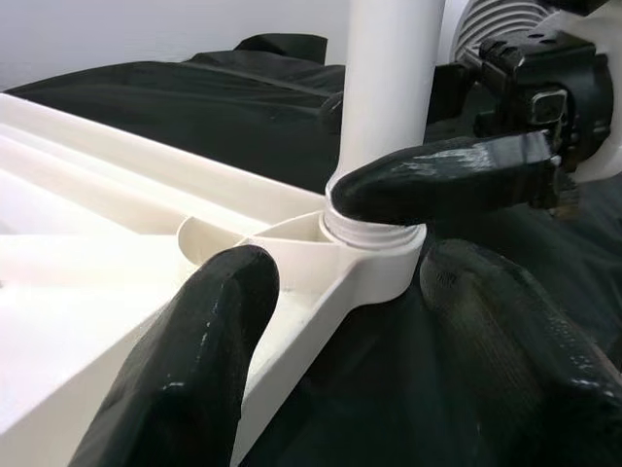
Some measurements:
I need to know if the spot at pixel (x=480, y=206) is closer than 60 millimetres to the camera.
No.
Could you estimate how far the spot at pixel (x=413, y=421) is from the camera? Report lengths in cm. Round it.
It's roughly 14 centimetres from the lens.
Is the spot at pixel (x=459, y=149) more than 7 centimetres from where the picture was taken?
Yes.
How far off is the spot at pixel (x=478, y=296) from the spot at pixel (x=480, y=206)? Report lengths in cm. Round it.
Somewhere around 7 centimetres.
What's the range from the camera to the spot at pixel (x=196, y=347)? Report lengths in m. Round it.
Roughly 0.06 metres.
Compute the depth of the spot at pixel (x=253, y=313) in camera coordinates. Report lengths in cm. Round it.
Somewhere near 8 centimetres.
